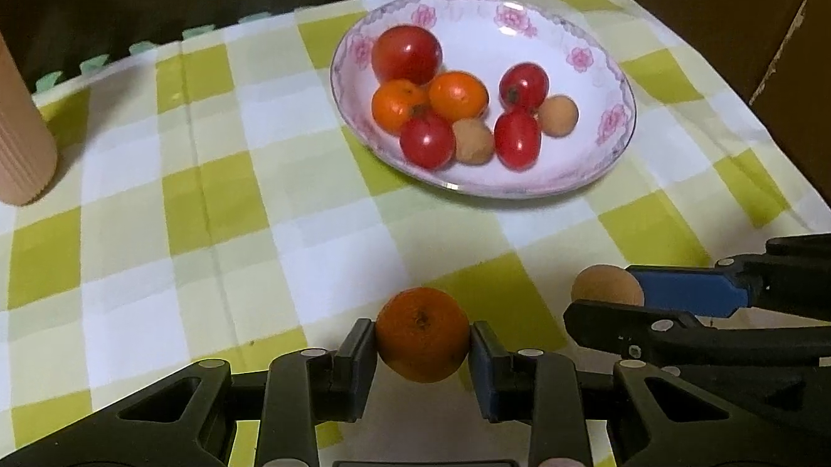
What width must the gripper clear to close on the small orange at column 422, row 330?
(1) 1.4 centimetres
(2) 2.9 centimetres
(2) 2.9 centimetres
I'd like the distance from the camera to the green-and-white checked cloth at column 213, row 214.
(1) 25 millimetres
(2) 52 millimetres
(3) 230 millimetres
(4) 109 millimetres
(3) 230 millimetres
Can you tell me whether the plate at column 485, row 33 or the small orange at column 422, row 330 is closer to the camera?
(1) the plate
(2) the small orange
(2) the small orange
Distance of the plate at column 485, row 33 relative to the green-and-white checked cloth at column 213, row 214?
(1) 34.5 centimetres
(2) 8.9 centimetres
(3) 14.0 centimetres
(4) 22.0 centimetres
(4) 22.0 centimetres
